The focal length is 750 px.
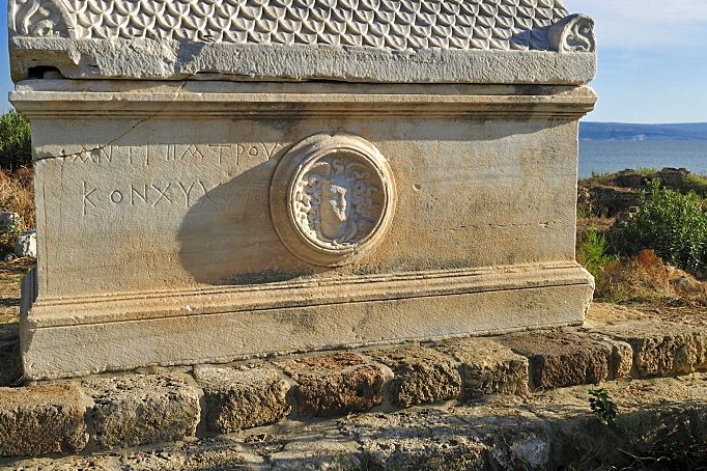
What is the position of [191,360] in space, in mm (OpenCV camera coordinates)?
(-684, 525, 3156)

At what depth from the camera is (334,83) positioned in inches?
129

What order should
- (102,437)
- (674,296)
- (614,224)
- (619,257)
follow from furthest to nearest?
(614,224), (619,257), (674,296), (102,437)

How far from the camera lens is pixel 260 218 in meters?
3.25

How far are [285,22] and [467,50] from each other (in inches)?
33.5

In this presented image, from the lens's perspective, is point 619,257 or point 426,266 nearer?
point 426,266

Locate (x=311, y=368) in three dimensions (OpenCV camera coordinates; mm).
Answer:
(-177, 555, 3158)

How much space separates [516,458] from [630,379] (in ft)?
3.20

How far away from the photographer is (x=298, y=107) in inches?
126

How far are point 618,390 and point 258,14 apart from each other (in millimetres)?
2350

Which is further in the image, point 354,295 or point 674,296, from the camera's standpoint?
point 674,296

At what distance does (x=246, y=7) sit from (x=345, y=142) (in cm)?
72

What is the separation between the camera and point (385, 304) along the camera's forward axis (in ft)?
11.4

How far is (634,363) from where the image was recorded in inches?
145

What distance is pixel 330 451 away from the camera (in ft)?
9.27

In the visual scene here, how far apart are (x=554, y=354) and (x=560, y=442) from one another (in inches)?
18.2

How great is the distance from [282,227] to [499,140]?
116 cm

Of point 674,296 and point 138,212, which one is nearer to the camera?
point 138,212

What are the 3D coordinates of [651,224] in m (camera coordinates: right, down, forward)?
(3.25, -0.12, 8.37)

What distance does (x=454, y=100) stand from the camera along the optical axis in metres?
3.43

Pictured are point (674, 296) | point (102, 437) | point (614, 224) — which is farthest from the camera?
point (614, 224)

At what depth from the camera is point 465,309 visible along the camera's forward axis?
143 inches

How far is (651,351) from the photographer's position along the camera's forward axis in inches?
145
